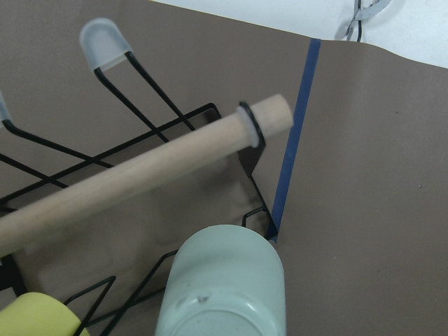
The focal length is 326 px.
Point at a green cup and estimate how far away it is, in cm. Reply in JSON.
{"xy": [223, 287], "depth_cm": 14.2}
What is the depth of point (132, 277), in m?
0.29
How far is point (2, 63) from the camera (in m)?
0.31
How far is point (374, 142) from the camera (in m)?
0.30
